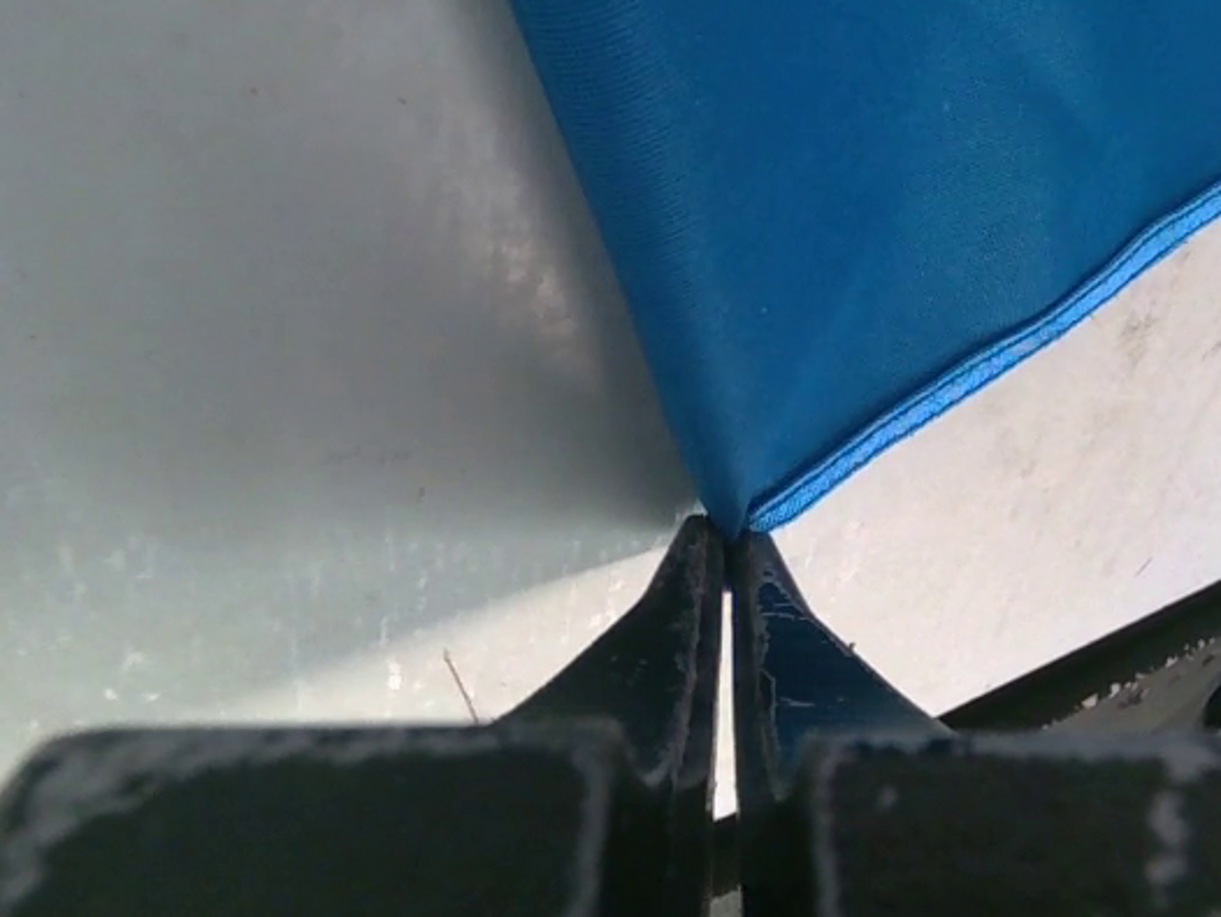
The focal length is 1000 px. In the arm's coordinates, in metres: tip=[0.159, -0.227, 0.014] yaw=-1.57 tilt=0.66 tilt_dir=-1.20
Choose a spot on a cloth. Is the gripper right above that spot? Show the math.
Cloth: pixel (925, 87)
Going straight down, the gripper lands at: (699, 519)
Offset right in the picture ≈ 0.037 m
Offset up in the picture ≈ 0.061 m
Picture right, in the arm's axes = (cos(yaw), sin(yaw)) = (cos(-1.57), sin(-1.57)) = (0.001, -1.000)
Picture up, in the arm's axes = (-sin(yaw), cos(yaw)) = (1.000, 0.001)
Move = offset right · picture right + offset up · picture up = 0.037 · (0.001, -1.000) + 0.061 · (1.000, 0.001) = (0.061, -0.037) m
Goal = tip + move = (0.159, -0.227) + (0.061, -0.037) = (0.220, -0.264) m
Distance to move = √(0.061² + (-0.037)²) = 0.071 m
Lined up (within 0.02 m)? 0.071 ≥ 0.02, so no
